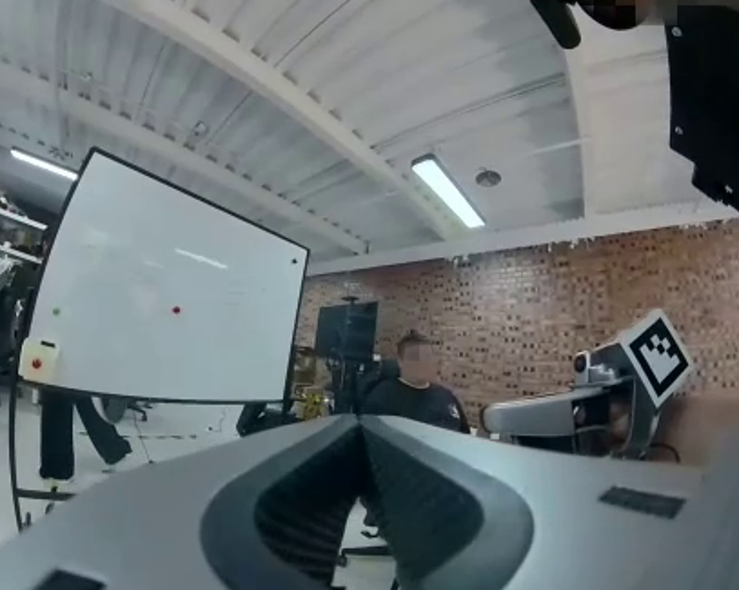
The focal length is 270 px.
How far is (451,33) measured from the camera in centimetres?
151.9

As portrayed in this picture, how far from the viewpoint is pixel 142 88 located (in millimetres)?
1958

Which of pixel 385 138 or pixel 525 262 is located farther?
pixel 525 262

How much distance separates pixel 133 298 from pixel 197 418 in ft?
10.90

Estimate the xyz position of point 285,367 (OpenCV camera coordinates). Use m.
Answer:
(-0.569, 0.505, 1.820)

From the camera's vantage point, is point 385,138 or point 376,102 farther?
point 385,138

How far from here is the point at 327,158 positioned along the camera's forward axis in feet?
10.65

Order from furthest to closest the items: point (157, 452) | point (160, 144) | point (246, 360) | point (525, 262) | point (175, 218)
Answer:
point (525, 262), point (160, 144), point (157, 452), point (246, 360), point (175, 218)

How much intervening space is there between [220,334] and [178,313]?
0.27 m

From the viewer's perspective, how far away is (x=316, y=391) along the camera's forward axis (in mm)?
4774

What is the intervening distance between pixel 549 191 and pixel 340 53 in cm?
324.8

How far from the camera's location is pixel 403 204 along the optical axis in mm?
4200

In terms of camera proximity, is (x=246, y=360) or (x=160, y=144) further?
(x=160, y=144)

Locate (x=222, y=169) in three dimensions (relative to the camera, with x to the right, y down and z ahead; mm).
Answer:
(-2173, -1821, 3481)

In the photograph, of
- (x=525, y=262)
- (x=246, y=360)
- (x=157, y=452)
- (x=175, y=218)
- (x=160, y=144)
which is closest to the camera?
(x=175, y=218)

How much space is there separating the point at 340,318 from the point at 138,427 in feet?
10.54

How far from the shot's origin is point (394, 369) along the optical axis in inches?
74.16

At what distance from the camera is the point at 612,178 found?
8.638 feet

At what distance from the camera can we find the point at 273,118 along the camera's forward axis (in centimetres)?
257.3

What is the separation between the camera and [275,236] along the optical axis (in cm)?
180.2

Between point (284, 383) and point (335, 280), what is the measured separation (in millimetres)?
4381

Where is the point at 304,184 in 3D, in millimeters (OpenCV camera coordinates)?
(-996, -1681, 3887)

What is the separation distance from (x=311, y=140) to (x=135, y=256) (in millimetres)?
2536
